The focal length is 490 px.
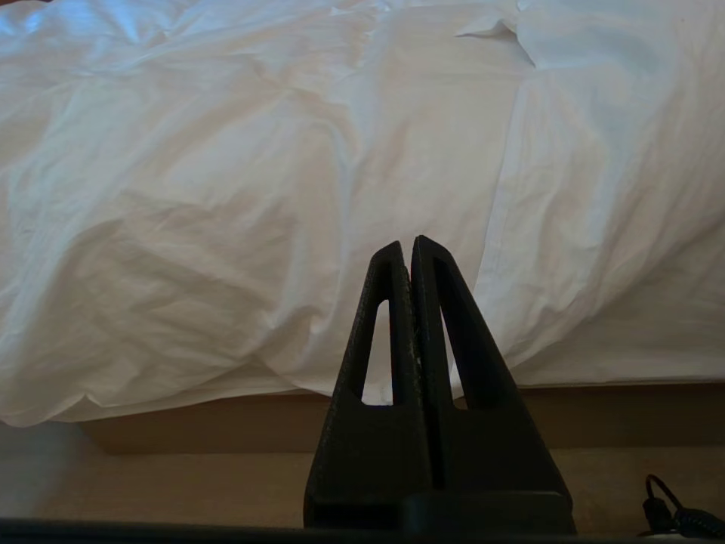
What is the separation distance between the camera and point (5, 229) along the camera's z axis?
0.447m

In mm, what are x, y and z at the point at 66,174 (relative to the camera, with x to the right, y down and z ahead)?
(-265, -87, 439)

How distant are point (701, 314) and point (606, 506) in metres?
0.432

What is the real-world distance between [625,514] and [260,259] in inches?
27.65

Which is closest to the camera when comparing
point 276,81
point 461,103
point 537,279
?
point 537,279

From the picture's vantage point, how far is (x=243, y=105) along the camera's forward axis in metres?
0.455

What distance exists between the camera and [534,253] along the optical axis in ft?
1.157

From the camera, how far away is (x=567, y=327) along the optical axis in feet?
1.194

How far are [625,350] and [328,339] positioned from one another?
318mm

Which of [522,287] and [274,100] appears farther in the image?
[274,100]

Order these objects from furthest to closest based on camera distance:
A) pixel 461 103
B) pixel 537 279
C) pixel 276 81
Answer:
1. pixel 276 81
2. pixel 461 103
3. pixel 537 279

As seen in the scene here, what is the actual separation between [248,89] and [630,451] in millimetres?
792

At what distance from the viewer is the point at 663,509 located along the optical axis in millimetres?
724

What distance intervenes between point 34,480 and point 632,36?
1093 mm

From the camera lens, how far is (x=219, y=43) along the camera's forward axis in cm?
60.1

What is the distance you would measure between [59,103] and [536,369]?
56.4 cm

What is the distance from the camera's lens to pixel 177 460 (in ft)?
2.840

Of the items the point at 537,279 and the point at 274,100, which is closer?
the point at 537,279

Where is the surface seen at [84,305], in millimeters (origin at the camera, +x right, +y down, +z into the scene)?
(-246, 30, 433)

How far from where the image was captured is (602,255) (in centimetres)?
34.9

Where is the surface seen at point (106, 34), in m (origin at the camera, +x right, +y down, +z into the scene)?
(-0.377, -0.351, 0.727)

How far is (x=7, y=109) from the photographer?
1.615 ft

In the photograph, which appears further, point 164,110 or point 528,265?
point 164,110
